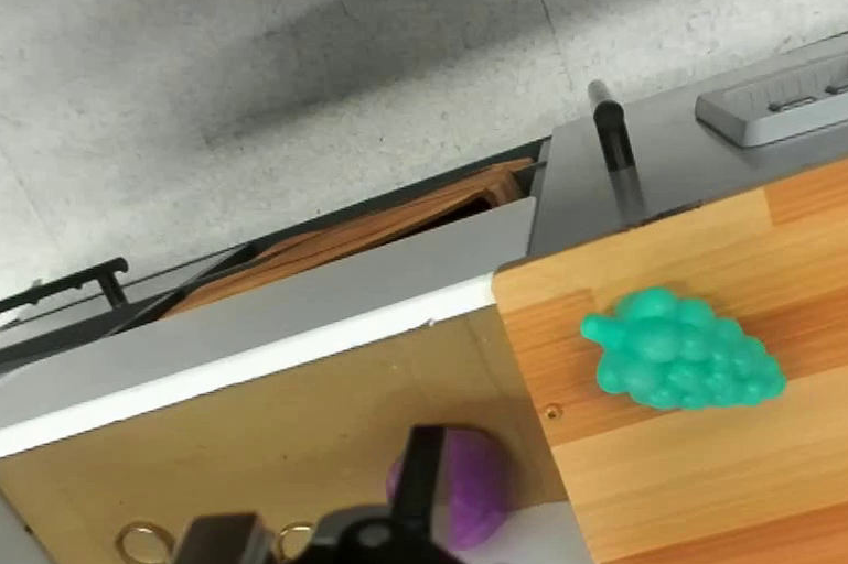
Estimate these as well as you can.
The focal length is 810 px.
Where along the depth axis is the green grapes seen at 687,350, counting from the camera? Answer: 27.7 cm
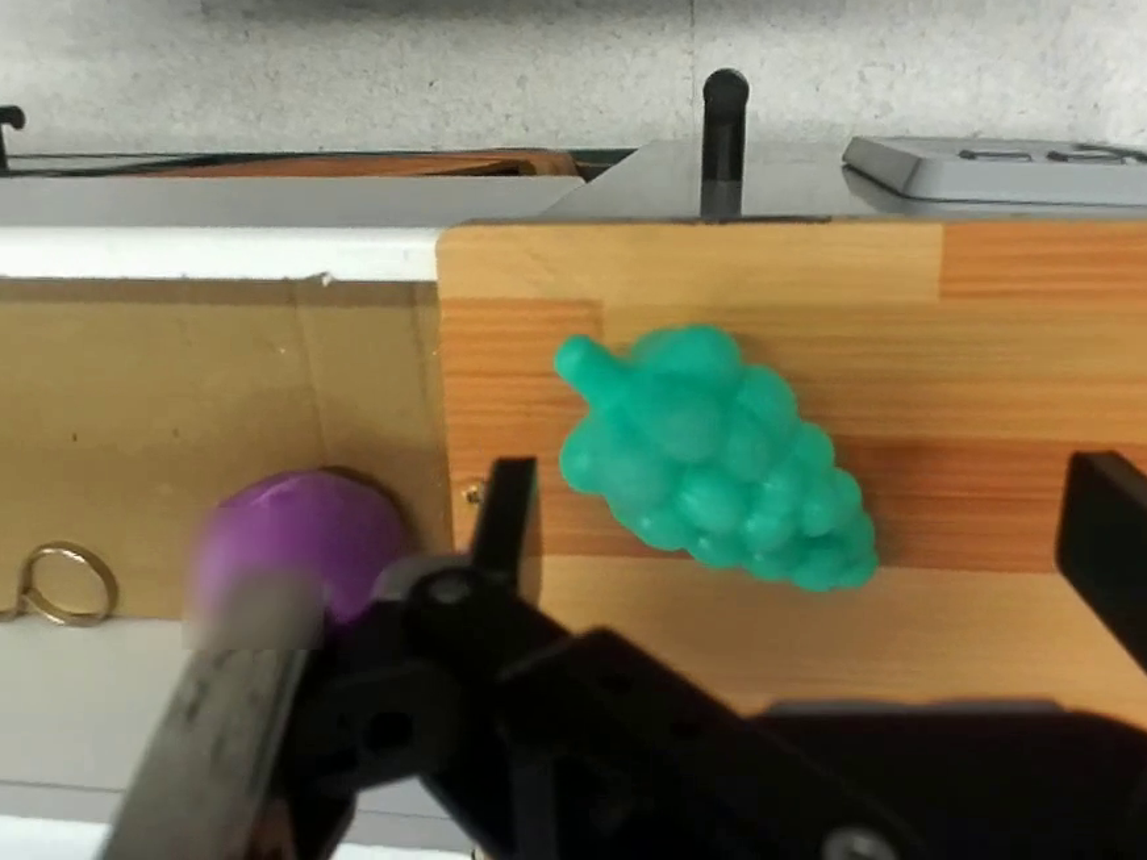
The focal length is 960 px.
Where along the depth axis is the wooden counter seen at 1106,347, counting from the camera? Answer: 20.2 cm
